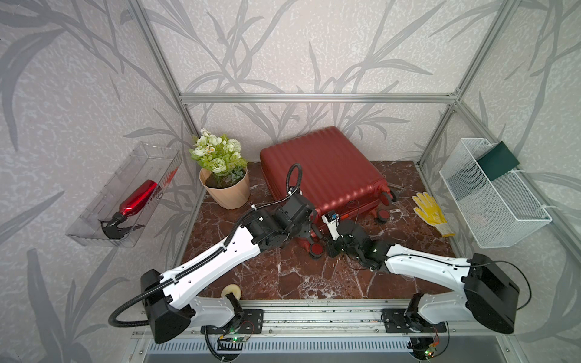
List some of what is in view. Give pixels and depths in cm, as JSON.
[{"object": "beige slotted plastic scoop", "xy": [394, 176], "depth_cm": 117.8}, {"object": "green white artificial flowers", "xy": [227, 165], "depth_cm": 86.2}]
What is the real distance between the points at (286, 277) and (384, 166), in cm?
76.9
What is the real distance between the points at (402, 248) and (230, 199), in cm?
70.1
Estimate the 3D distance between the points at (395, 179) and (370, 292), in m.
0.591
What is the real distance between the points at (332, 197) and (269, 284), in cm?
40.3
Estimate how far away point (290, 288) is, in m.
0.822
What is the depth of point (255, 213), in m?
0.501
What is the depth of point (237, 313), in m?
0.651
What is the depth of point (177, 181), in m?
0.988
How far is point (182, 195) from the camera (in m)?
1.029
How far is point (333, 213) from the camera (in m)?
0.727
